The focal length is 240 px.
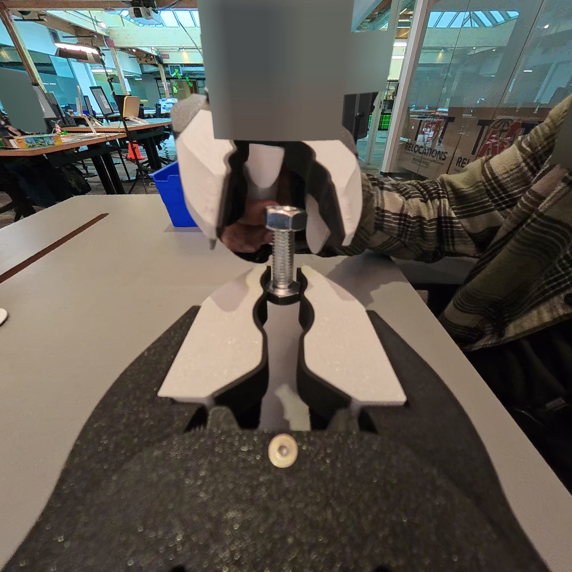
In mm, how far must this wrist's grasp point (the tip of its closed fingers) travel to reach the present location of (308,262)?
243

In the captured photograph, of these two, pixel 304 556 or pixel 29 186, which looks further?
pixel 29 186

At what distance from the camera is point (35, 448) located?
0.176 metres

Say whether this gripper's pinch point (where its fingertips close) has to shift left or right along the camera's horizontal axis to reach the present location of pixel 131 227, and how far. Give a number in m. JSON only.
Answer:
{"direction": "left", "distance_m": 0.321}

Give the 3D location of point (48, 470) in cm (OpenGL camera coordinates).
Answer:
(-16.4, -12.7, -16.5)

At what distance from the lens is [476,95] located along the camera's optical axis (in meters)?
2.625

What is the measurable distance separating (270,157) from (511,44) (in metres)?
3.822

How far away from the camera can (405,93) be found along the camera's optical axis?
3.264 meters

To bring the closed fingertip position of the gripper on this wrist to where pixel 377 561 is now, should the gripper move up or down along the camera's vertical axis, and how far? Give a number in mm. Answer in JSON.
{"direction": "down", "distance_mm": 52}

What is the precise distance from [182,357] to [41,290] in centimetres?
39.6

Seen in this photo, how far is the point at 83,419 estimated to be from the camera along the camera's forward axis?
0.631 feet

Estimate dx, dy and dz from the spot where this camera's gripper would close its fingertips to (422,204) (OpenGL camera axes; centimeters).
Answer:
(18.6, 10.1, -18.2)

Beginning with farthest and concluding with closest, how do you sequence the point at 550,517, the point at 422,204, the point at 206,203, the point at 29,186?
the point at 29,186, the point at 422,204, the point at 550,517, the point at 206,203

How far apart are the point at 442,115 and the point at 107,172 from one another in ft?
13.006

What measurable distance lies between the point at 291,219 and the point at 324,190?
0.084 feet

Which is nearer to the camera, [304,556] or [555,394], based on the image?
[304,556]

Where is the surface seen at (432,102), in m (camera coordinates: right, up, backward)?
(1.904, 2.379, -3.114)

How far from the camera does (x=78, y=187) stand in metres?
2.710

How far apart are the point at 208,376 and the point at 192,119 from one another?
0.121 m

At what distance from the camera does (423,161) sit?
321.2 centimetres

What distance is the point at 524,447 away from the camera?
175 millimetres

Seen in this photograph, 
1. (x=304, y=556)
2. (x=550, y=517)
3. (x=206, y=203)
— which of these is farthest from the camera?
(x=550, y=517)

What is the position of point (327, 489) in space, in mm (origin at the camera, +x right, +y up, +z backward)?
(8, -37, -44)

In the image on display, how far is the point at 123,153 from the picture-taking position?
14.731 ft

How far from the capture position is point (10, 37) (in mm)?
4676

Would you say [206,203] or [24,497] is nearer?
[206,203]

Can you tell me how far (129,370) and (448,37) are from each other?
453.9 cm
